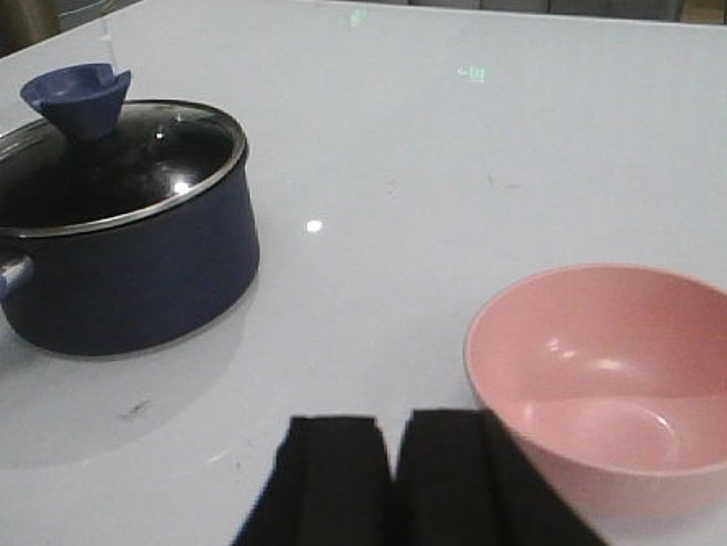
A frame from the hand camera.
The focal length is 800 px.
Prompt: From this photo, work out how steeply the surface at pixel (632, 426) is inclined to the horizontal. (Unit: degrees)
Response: 3

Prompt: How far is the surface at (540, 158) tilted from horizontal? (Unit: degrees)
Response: 0

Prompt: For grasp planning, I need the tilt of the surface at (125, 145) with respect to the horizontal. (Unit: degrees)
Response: 13

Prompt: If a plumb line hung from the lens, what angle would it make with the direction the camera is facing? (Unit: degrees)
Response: 57

